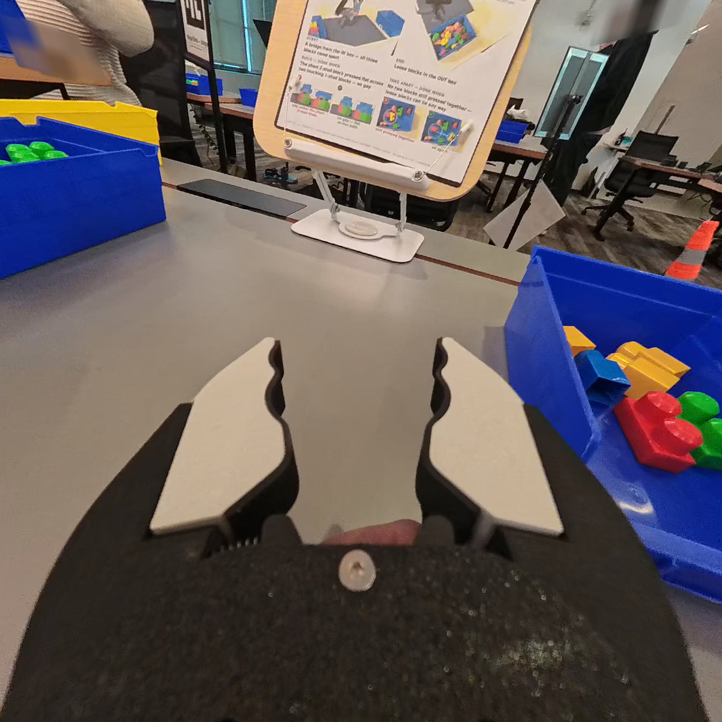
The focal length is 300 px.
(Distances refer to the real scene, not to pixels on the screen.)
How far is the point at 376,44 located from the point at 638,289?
448 millimetres

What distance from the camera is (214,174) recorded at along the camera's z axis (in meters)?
0.73

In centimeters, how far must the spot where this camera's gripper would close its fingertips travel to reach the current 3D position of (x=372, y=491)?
12.4

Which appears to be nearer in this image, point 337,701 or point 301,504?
point 337,701

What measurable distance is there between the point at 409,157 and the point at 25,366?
471 millimetres

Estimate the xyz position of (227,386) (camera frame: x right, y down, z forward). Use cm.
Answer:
(-4.2, 0.8, 9.5)

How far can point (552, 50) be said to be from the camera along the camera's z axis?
4.51 metres

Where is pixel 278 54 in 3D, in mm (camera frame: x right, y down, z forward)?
(-116, -433, 428)

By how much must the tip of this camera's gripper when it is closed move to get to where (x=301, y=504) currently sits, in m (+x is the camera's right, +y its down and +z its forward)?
(-0.039, 0.104, 0.057)

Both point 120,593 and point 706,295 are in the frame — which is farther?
point 706,295

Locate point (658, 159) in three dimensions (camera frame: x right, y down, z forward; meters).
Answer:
(3.648, -2.468, 3.713)

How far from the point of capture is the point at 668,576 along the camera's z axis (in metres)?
0.17

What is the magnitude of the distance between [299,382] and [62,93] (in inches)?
39.01

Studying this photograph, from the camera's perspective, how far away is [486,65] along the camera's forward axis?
37.7 cm

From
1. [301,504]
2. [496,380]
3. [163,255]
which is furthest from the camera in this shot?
[163,255]

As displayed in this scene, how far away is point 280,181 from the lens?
308.5 cm

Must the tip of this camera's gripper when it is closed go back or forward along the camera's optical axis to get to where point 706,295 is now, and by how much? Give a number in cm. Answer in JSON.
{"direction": "forward", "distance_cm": 17.8}

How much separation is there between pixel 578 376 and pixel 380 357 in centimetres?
17.9

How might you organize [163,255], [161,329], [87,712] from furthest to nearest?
[163,255]
[161,329]
[87,712]

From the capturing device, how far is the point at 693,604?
189 millimetres

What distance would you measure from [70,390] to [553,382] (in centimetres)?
36.0

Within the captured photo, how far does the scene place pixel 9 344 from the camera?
26.2 cm

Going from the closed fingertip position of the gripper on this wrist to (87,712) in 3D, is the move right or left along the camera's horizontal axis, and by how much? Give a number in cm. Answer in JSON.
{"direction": "left", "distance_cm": 3.2}

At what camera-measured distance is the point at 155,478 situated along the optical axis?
68mm

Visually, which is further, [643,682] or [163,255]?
[163,255]

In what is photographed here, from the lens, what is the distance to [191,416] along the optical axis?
83mm

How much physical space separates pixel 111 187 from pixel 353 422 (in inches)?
17.49
